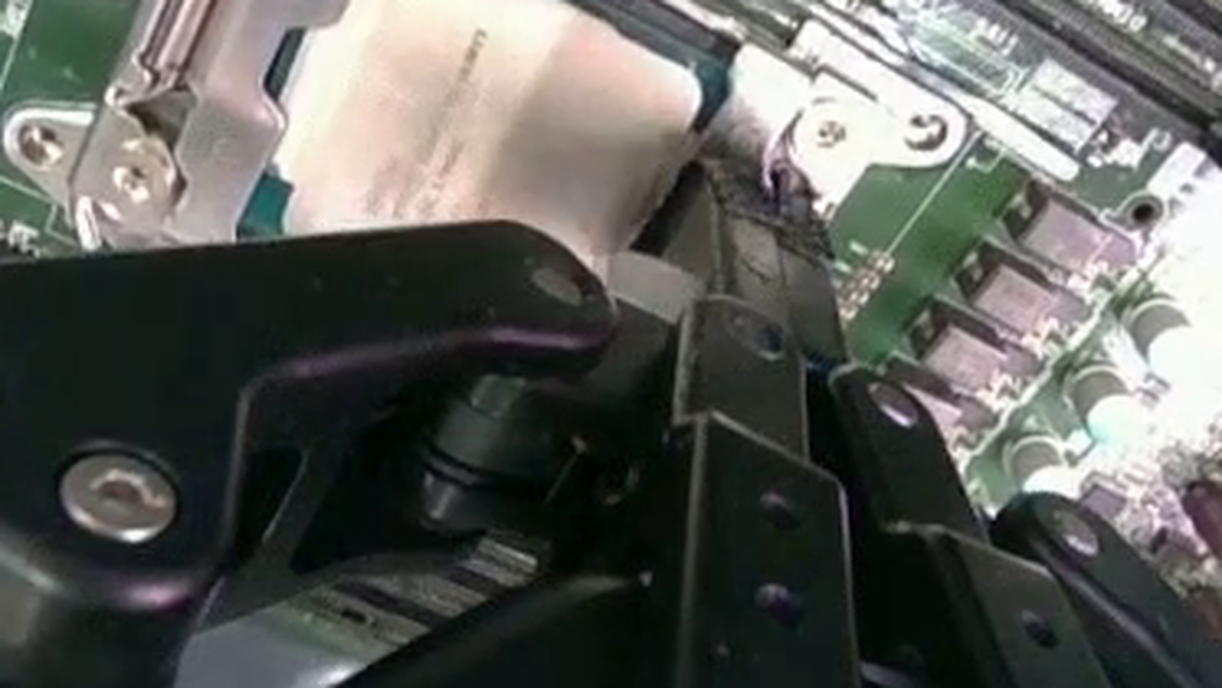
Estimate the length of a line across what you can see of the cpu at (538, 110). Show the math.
Real size ≈ 4.8 cm
Opposite edges: (294, 77), (700, 133)
Size in pixels = √((700 − 294)² + (133 − 77)²) = 410 px
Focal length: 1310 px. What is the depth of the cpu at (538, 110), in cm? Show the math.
Depth = focal length × real size / size in pixels = 1310 × 4.8 / 410 = 15.3 cm
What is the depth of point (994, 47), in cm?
15.5
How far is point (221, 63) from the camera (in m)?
0.148
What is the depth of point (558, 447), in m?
0.110
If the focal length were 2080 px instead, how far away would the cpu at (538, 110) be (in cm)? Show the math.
Depth = focal length × real size / size in pixels = 2080 × 4.8 / 410 = 24.4 cm
